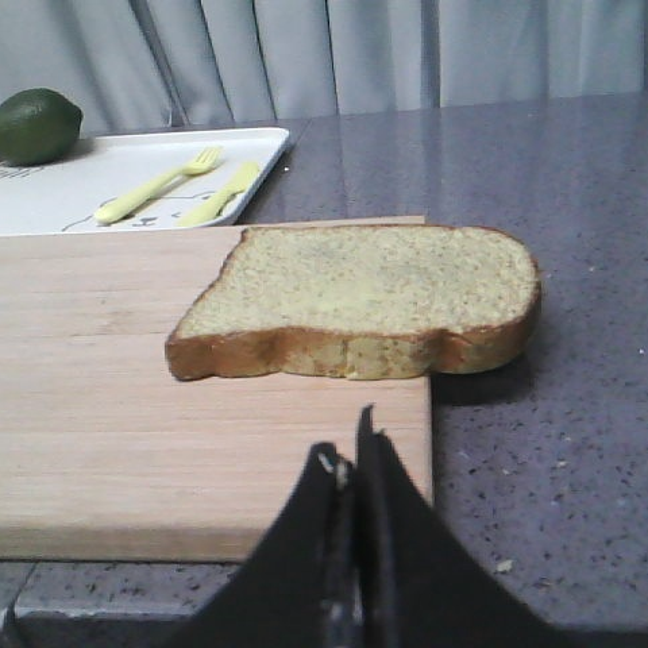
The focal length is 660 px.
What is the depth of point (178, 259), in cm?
36.4
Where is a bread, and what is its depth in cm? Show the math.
Pixel: (365, 299)
Edges: (193, 302), (539, 302)
Apparent size = 539 - 193 = 346 px
Real size ~ 13.8 cm
Depth = focal length * real size / apparent size = 660 * 13.8 / 346 = 26.3 cm
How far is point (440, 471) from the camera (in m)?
0.223
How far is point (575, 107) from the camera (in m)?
0.666
